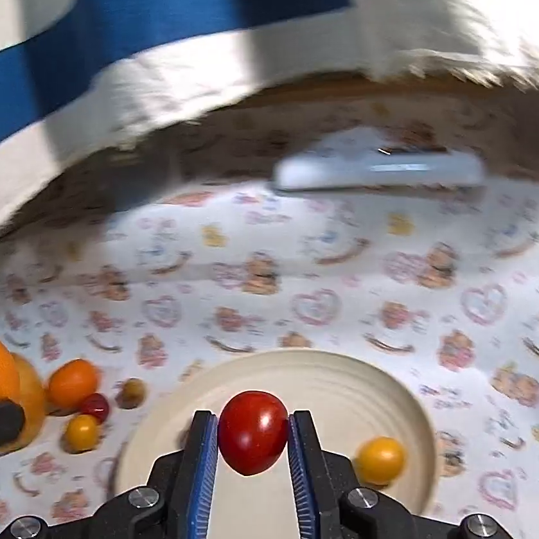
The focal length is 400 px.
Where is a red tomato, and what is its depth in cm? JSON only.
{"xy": [253, 432], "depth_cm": 11.5}
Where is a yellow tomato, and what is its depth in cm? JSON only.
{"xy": [380, 458], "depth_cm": 20.1}
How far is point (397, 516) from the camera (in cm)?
6.8
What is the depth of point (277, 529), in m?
0.20
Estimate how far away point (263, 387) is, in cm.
29.4
